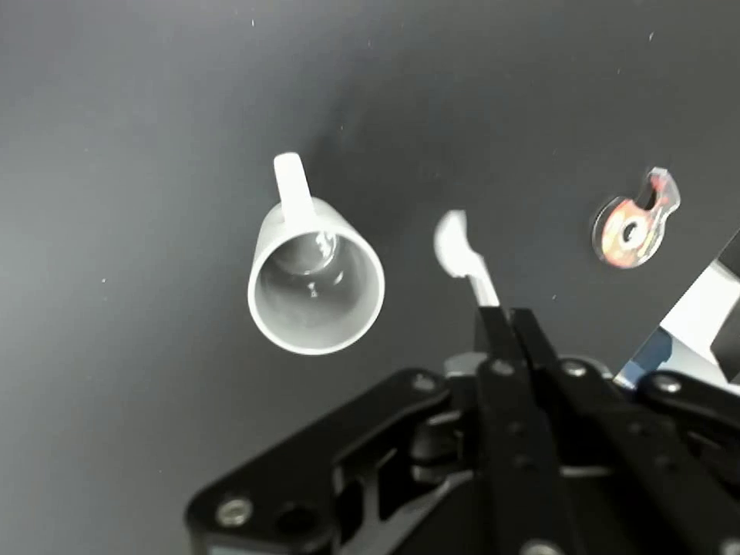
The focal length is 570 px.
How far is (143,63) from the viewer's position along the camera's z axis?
412mm

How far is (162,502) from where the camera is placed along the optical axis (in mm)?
536

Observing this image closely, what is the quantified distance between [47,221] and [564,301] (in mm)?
449

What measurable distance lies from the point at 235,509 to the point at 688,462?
7.1cm

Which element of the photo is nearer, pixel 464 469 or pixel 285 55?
pixel 464 469

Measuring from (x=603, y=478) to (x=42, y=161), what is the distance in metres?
0.442

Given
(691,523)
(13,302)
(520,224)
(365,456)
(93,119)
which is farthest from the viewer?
(520,224)

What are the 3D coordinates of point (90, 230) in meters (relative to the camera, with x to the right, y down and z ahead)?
(-0.210, -0.035, 0.443)

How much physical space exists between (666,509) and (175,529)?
6.8 centimetres

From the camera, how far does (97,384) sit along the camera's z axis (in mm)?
485

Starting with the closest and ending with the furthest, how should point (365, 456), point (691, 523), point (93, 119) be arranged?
point (691, 523), point (365, 456), point (93, 119)

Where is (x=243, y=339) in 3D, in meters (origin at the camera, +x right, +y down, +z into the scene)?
(-0.108, 0.054, 0.497)

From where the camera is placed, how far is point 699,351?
2.897 feet

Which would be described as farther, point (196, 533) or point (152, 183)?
point (152, 183)

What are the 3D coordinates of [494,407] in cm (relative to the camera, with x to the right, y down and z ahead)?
(2.4, 2.5, 10.6)

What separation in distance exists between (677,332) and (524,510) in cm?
92.5

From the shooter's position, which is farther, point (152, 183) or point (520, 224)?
point (520, 224)

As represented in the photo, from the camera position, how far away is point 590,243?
20.91 inches

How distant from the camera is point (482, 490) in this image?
8.9 centimetres

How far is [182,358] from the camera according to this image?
1.612 ft

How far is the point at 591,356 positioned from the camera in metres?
0.578

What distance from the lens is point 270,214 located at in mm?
454

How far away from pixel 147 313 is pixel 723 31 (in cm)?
55.2
